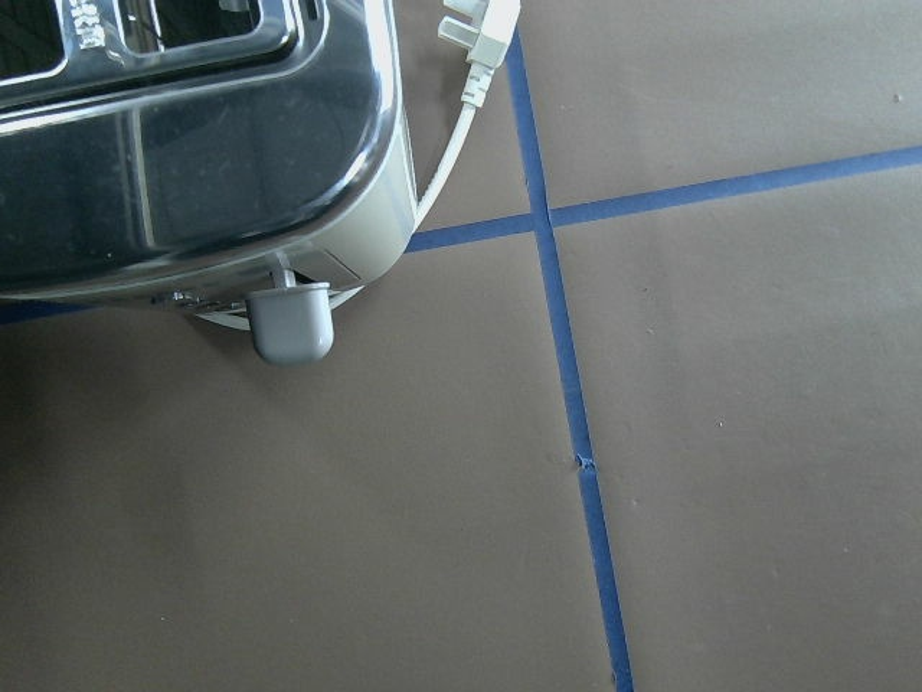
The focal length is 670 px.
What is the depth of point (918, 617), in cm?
36.8
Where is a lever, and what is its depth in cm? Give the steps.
Pixel: (293, 319)
Endpoints: (252, 329), (332, 319)
Size in pixels = √((332 − 252)² + (329 − 319)²) = 81 px
Real size ≈ 2.6 cm
Depth = focal length × real size / size in pixels = 670 × 2.6 / 81 = 21.5 cm
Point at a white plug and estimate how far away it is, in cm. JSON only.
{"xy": [481, 30], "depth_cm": 32.6}
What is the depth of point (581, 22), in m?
0.360
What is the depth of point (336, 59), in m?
0.176
